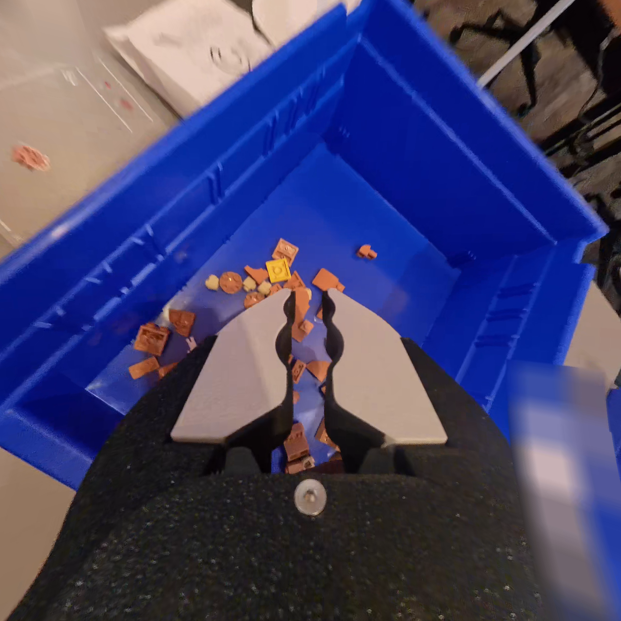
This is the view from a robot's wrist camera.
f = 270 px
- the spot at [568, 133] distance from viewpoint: 122.6 centimeters
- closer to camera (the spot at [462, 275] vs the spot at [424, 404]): The spot at [424, 404]
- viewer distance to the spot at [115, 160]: 18.7 centimeters
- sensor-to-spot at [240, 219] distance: 19.9 centimeters
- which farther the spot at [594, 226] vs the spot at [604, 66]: The spot at [604, 66]
